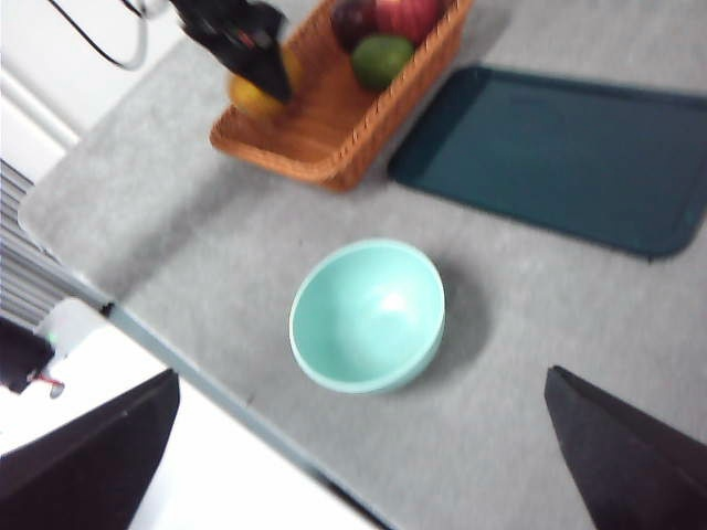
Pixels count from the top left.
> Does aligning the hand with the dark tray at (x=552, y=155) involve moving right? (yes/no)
Yes
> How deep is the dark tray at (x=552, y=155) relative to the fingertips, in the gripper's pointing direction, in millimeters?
334 mm
